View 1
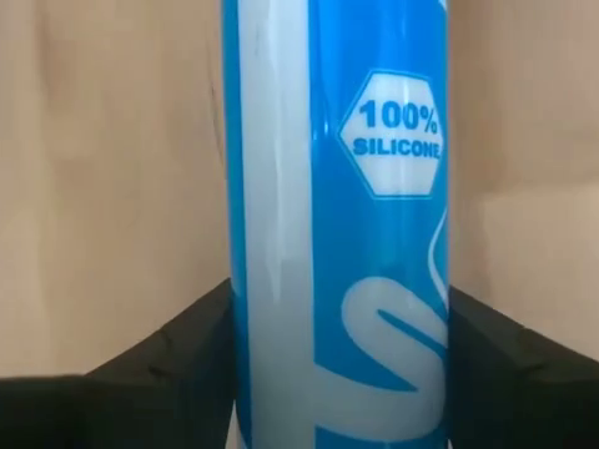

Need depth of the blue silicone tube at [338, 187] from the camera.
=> About 70 millimeters.
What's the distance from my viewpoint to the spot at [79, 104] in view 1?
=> Maybe 144 millimeters.
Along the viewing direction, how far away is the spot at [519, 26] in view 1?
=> The spot at [519, 26] in view 1 sits about 131 millimeters away.
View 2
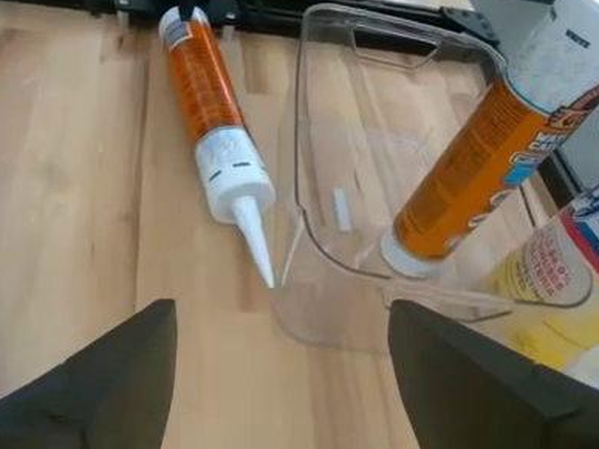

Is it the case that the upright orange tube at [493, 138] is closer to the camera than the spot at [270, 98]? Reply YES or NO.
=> YES
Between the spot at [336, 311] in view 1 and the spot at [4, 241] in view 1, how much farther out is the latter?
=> The spot at [4, 241] in view 1 sits 73 millimeters further back.
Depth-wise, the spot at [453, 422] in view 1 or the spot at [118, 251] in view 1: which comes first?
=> That would be the spot at [453, 422] in view 1.
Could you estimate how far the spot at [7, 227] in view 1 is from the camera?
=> The depth is 144 millimeters.
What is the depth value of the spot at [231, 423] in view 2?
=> The spot at [231, 423] in view 2 sits about 297 millimeters away.
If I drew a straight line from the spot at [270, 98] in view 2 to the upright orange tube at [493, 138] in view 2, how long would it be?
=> About 246 millimeters, straight-line.
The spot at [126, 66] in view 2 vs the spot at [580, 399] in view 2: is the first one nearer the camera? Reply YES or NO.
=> NO
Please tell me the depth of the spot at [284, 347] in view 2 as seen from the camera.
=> Around 337 millimeters.
